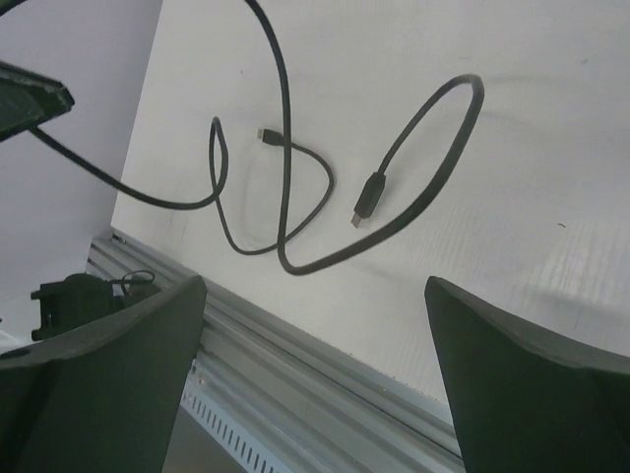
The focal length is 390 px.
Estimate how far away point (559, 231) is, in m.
0.252
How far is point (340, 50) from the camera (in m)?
0.393
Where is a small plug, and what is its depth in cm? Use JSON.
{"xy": [372, 189], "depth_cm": 33.9}
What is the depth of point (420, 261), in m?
0.312
